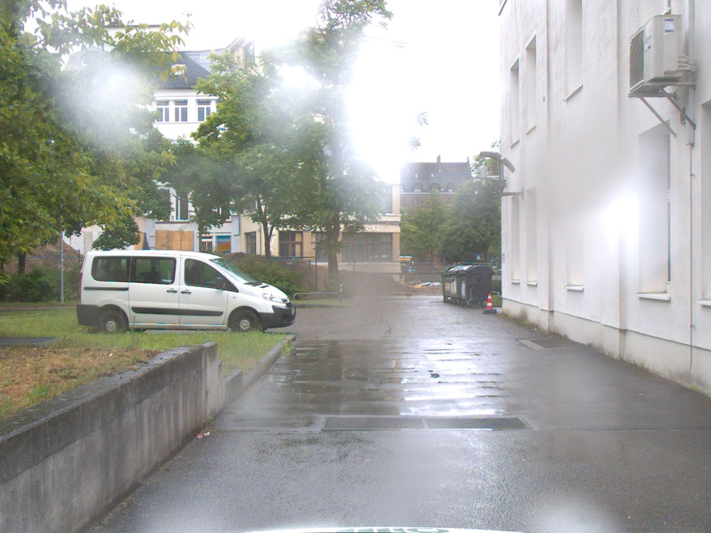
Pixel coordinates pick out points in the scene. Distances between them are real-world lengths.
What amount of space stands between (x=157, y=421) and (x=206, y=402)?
1.68m

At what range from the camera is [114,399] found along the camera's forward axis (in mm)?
4610

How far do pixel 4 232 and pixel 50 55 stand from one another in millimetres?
2240

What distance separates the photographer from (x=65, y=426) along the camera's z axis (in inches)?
152

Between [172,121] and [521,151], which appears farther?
[172,121]

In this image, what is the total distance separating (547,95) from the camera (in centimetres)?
1583

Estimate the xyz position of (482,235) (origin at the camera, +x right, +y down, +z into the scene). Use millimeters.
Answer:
(13428, -3099, 75889)

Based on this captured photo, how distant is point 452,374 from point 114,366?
20.4 ft

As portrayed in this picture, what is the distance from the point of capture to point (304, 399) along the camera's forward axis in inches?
346

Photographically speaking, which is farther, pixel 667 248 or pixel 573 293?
pixel 573 293

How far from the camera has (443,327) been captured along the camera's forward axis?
57.9 ft

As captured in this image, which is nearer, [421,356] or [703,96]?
[703,96]

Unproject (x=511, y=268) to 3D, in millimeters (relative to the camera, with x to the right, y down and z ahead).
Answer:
(4449, 41, 20425)

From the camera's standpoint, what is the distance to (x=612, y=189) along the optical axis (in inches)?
459

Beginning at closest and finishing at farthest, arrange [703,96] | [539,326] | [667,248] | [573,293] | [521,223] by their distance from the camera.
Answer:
[703,96] < [667,248] < [573,293] < [539,326] < [521,223]

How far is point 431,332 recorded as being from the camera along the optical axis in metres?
16.7

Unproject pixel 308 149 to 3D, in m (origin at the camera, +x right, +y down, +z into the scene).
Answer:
(-2.01, -4.77, 30.76)

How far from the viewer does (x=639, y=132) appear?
10705 millimetres

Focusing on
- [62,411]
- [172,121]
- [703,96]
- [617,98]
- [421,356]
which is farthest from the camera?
[172,121]

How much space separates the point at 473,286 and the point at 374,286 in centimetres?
2623

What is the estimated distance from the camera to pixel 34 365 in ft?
19.0

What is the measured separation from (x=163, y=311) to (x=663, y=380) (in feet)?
34.5

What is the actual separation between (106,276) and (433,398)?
988 cm
